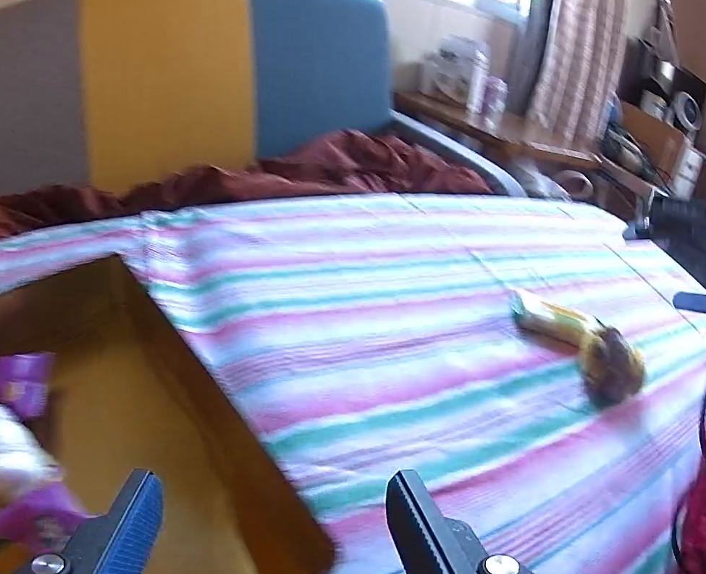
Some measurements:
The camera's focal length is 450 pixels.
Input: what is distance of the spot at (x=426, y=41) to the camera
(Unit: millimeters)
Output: About 1406 millimeters.
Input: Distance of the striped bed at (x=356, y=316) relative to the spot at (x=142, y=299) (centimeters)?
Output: About 17.4 centimeters.
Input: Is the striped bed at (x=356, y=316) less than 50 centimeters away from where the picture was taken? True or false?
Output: True.
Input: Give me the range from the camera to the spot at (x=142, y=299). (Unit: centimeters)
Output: About 27.6 centimeters.
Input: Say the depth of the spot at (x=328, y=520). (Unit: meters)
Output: About 0.215 meters.
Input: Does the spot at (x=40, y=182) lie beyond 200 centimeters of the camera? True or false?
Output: False.
